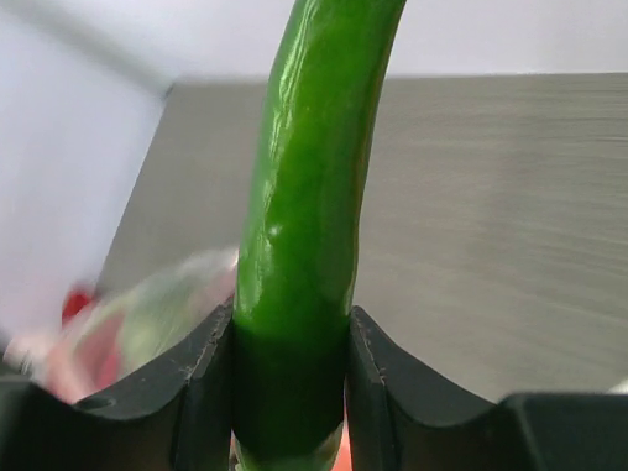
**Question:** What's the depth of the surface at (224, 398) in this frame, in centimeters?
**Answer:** 10.9 cm.

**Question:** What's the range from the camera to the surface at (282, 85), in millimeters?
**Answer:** 107 mm.

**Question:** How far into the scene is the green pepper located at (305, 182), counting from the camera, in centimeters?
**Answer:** 10.8 cm.

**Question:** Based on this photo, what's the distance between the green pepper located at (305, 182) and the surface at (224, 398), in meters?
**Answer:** 0.053 m.

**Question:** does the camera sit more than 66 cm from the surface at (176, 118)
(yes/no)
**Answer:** Yes.

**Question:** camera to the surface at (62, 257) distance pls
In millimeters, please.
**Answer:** 895 mm.

